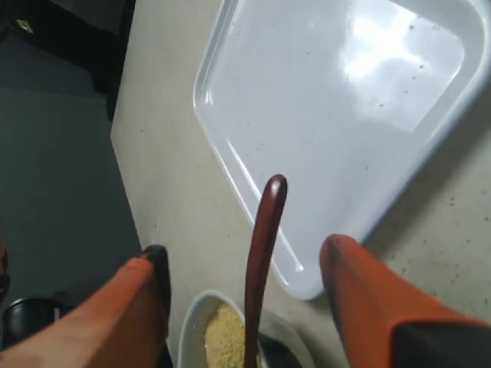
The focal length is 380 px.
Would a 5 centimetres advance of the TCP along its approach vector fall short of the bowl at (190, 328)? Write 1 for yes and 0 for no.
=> 1
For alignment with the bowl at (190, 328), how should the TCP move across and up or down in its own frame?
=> 3.9 centimetres to the left, 12.8 centimetres down
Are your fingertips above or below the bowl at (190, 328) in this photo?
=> above
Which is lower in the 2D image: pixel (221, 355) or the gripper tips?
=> pixel (221, 355)
